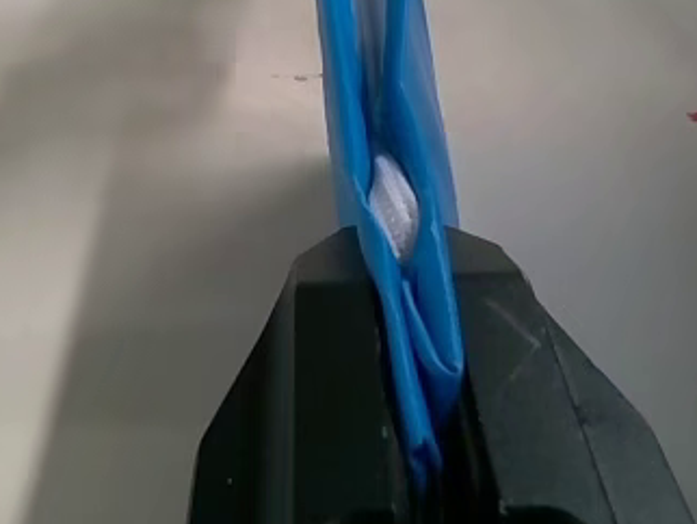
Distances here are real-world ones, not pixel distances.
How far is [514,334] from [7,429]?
0.13m

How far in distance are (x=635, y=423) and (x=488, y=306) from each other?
1.4 cm

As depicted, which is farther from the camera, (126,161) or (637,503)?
(126,161)

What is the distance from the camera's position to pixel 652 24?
0.29m

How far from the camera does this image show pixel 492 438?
6.3cm

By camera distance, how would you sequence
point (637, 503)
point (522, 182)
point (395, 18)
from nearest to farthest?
1. point (637, 503)
2. point (395, 18)
3. point (522, 182)

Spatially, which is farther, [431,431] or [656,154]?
[656,154]

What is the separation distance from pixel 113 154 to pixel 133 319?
0.07 m

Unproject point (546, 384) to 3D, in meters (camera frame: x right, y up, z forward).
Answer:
(0.015, -0.009, 0.067)

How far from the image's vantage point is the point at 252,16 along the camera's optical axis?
1.039 ft

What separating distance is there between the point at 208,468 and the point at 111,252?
15.5 cm

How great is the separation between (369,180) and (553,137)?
0.17 meters

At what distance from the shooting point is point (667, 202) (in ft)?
0.71

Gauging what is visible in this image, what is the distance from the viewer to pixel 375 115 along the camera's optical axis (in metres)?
0.09

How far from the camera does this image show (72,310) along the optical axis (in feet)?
0.64

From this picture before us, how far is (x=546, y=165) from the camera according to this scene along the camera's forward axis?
0.756 ft

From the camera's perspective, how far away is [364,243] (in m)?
0.08

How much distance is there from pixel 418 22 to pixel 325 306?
0.04 metres

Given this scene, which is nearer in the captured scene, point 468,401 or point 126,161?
point 468,401

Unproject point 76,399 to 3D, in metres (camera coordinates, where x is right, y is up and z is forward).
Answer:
(-0.055, -0.028, 0.174)

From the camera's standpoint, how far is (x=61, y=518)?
0.502 ft

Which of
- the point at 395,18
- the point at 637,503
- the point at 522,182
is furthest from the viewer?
the point at 522,182

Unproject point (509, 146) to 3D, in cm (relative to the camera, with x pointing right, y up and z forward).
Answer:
(4.5, 3.3, 23.9)
